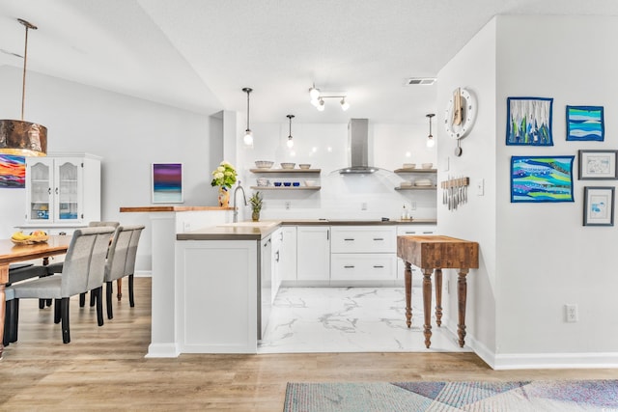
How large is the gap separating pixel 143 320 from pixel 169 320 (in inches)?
40.6

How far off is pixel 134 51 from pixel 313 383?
3.48m

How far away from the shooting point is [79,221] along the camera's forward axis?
191 inches

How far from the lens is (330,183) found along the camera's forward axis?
5.27 metres

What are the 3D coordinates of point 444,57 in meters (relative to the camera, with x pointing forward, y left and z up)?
(2.96, -1.21, 1.33)

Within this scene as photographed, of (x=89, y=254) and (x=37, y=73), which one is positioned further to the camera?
(x=37, y=73)

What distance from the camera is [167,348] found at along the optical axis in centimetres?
243

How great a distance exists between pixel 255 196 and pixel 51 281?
2.78 meters

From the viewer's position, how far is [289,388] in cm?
199

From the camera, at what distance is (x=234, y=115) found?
192 inches

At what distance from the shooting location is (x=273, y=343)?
8.69ft

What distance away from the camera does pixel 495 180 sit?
2.29m

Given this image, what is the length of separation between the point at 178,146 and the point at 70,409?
13.6 feet

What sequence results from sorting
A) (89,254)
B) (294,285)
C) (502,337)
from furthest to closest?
(294,285) > (89,254) > (502,337)

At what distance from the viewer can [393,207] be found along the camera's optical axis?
17.1 feet

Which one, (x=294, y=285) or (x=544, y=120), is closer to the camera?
(x=544, y=120)

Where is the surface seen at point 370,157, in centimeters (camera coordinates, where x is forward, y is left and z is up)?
(525, -97, 76)

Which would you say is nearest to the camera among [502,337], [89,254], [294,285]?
[502,337]

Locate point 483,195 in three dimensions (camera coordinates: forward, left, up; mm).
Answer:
(2426, -1275, 78)

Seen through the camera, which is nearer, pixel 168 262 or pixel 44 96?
pixel 168 262

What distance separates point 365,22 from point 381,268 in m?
3.09

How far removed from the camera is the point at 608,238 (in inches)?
89.9

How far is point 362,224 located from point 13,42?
478 centimetres
